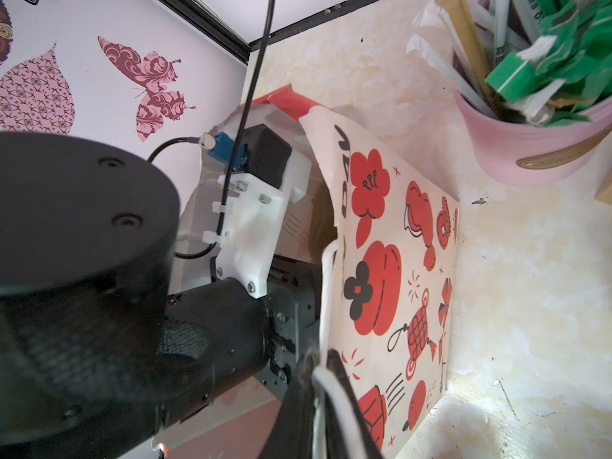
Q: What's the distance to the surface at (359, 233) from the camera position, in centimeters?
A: 13.1cm.
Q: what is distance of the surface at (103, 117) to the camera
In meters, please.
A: 0.500m.
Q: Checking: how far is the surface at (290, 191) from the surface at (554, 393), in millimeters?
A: 305mm.
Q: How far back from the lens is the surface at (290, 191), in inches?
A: 6.4in.
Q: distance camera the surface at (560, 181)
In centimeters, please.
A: 24.4cm.
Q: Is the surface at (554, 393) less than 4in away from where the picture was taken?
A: No.
